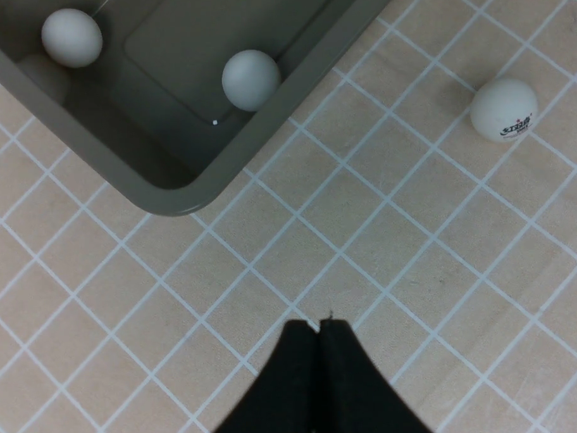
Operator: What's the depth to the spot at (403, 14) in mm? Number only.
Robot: 405
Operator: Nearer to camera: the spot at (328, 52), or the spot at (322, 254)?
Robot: spot at (328, 52)
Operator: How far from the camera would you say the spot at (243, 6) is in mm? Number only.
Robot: 422
